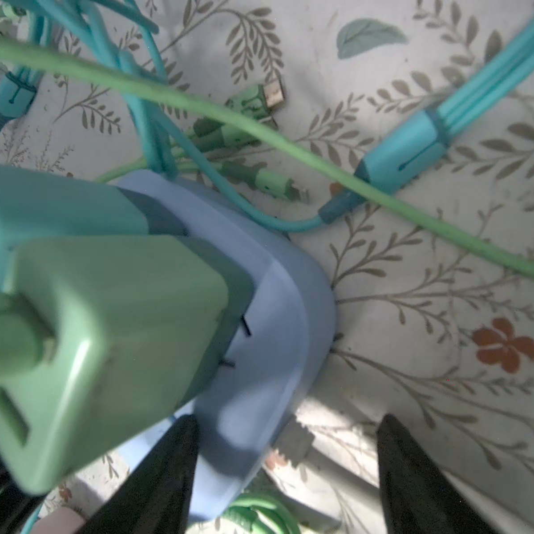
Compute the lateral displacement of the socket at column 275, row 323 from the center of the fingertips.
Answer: 0.003 m to the left
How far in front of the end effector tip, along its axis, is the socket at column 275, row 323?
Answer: 0.006 m
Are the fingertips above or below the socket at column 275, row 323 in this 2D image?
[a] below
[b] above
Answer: a
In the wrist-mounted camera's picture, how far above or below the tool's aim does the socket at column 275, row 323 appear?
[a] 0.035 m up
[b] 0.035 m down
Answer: a
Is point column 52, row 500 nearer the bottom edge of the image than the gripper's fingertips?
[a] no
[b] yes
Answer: b
